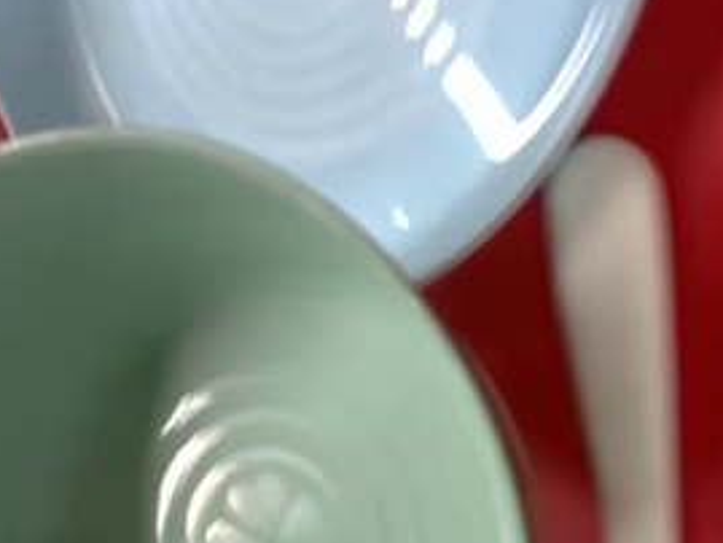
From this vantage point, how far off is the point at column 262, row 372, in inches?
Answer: 5.6
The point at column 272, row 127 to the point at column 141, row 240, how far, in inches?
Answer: 3.2
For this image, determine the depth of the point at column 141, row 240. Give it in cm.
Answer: 13.0
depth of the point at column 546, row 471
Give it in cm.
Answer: 17.2
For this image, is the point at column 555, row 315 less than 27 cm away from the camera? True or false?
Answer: True.
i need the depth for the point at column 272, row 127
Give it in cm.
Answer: 20.5
